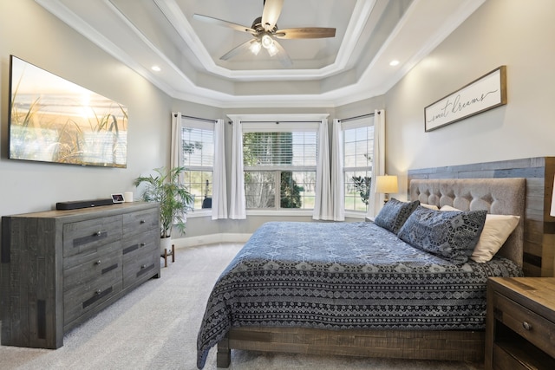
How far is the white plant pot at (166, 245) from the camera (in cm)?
367.4
